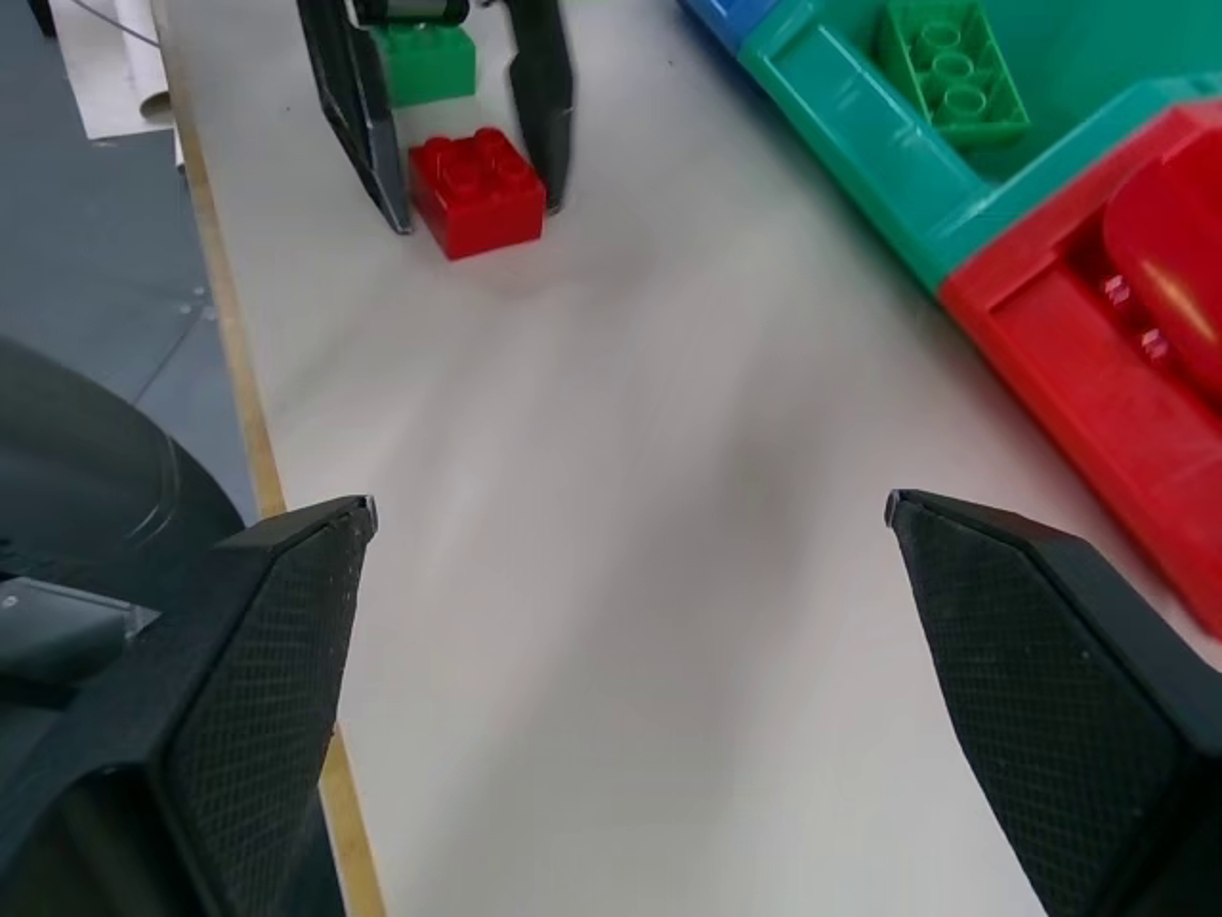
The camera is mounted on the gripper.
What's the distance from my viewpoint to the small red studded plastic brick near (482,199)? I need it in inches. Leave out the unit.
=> 8.7
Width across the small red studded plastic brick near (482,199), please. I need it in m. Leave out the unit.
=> 0.040
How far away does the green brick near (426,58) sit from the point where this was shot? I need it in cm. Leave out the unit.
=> 25.1
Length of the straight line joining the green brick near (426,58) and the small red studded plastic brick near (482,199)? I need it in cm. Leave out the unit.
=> 7.0
